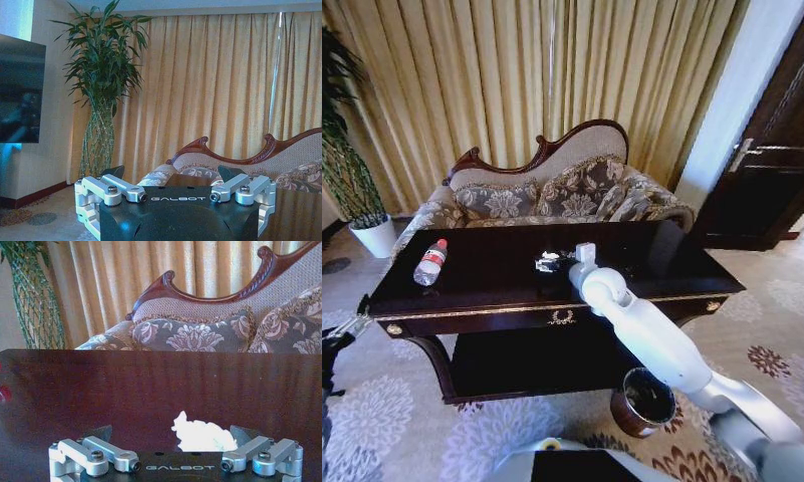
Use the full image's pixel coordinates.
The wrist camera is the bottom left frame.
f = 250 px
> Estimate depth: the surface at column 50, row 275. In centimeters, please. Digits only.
244.4
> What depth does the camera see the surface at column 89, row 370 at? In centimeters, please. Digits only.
46.5
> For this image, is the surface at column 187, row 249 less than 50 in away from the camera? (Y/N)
N.
